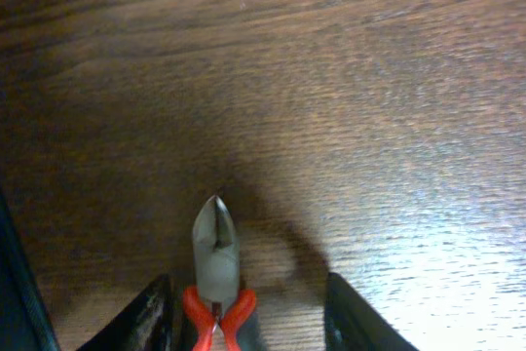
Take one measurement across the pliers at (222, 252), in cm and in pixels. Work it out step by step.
True size ≈ 3.9 cm
Edge pixels: (222, 201), (222, 331)
Size in the image = 331 - 201 = 130 px
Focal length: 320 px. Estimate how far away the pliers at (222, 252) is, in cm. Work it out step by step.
Distance = focal length · true size / size in the image = 320 · 3.9 / 130 = 9.6 cm
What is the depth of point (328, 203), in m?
0.094
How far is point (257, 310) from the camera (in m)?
0.101
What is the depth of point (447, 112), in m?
0.088
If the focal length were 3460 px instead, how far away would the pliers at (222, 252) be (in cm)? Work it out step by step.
Distance = focal length · true size / size in the image = 3460 · 3.9 / 130 = 103.8 cm
